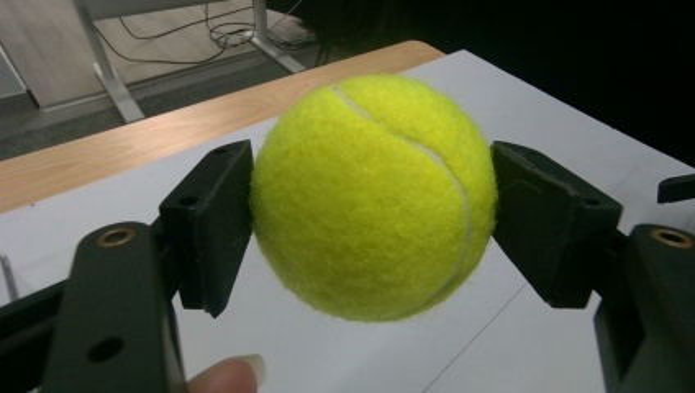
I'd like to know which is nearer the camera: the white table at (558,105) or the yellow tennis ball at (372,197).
The yellow tennis ball.
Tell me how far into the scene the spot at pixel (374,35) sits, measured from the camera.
1537 mm.
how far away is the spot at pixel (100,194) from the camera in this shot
306 mm.
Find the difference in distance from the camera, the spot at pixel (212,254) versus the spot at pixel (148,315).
24 mm.
